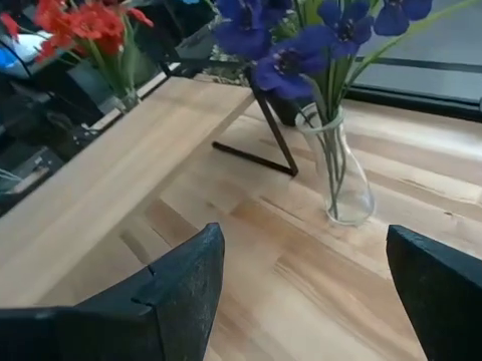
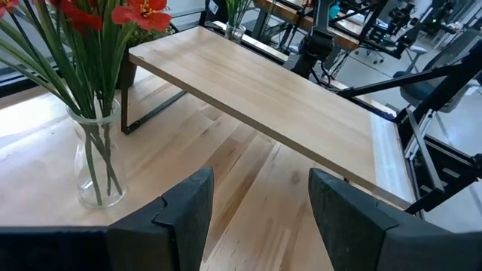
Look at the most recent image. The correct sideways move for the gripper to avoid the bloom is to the right.
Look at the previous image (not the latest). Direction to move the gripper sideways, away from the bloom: left.
